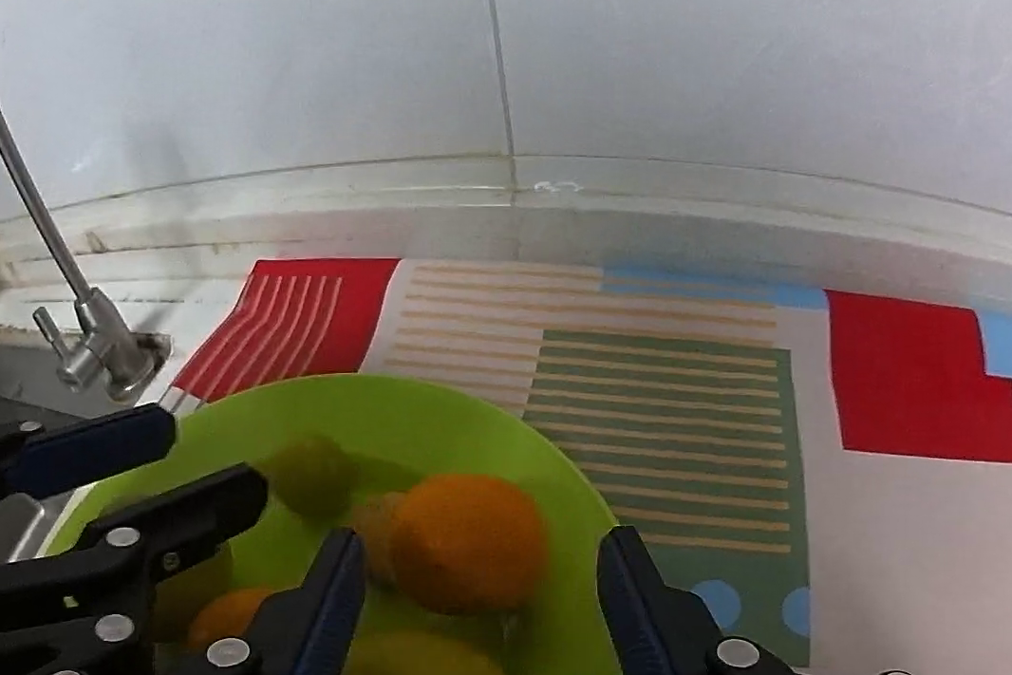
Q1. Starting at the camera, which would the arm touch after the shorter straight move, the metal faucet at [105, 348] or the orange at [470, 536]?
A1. the orange

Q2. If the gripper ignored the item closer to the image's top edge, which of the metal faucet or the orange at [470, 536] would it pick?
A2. the orange

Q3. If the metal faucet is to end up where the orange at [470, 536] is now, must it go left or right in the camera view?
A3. right

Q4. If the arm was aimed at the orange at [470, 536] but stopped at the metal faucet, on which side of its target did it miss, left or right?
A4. left

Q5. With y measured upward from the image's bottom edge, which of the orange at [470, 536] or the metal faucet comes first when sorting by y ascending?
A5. the orange

